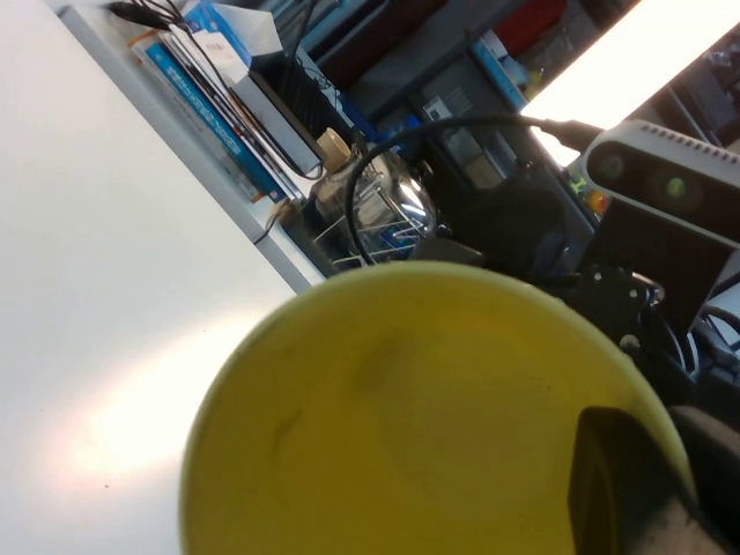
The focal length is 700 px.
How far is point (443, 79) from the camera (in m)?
2.24
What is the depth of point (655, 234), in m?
0.23
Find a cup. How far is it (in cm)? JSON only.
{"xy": [394, 428], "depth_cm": 16.4}
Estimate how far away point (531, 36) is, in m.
2.32
